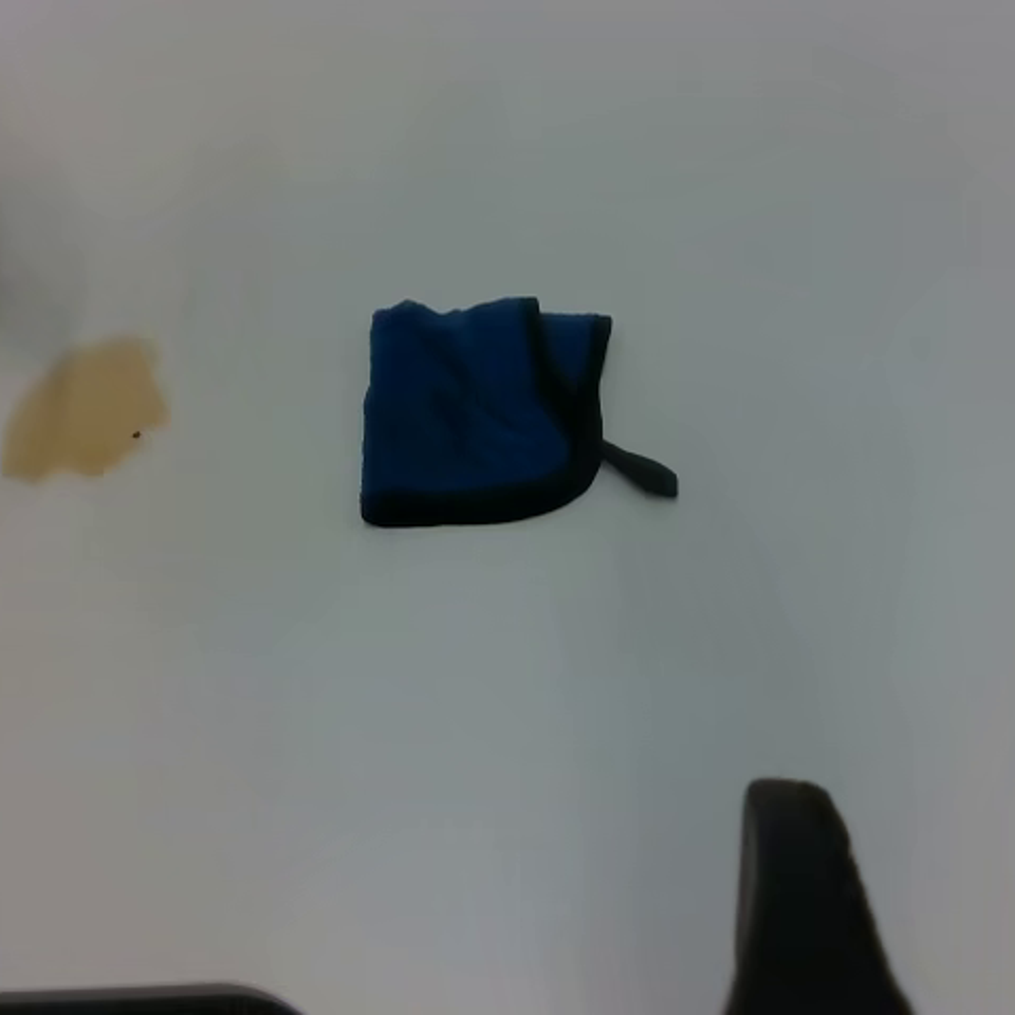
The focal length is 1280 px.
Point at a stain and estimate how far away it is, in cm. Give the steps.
Location: (89, 411)
Endpoints: (11, 475), (155, 357)
Span in the image = √((155 - 11)² + (475 - 357)²) = 186 px
Physical span ≈ 8.5 cm
Distance = focal length × physical span / span in the image = 1280 × 8.5 / 186 = 58.5 cm
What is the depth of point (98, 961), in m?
0.46
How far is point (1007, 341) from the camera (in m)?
0.59
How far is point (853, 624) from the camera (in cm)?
51.4
